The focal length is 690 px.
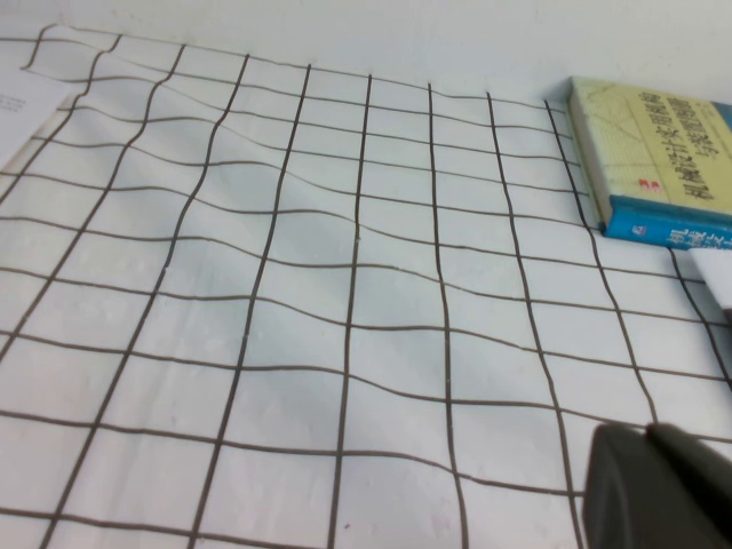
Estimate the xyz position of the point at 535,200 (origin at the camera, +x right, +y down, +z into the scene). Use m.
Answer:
(0.112, -0.058, 0.451)

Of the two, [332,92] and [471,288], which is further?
[332,92]

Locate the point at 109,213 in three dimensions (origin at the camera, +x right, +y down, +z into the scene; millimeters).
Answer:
(-134, -40, 368)

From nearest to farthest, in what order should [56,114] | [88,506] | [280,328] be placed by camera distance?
[88,506] < [280,328] < [56,114]

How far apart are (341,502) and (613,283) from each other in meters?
0.22

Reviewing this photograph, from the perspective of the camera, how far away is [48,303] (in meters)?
0.31

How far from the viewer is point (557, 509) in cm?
27.6

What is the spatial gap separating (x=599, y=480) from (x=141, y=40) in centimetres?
51.2

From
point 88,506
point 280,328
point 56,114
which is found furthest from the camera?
point 56,114

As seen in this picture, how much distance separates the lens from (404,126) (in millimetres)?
498

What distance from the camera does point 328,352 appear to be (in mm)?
317

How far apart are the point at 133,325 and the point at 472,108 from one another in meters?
0.33

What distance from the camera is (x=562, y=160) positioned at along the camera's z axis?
497mm

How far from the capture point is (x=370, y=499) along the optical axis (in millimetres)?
264

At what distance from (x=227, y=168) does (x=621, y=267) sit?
24.0 centimetres

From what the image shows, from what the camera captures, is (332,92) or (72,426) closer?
(72,426)

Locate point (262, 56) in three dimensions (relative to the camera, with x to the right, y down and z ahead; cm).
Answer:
(-7.9, -18.1, 54.2)

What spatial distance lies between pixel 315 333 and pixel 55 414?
114 millimetres

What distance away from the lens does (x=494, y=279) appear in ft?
1.25

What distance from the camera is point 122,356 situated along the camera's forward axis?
0.30 m

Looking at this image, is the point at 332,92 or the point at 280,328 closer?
the point at 280,328

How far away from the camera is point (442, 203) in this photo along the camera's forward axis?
1.414 ft

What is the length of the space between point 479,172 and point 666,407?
204 millimetres
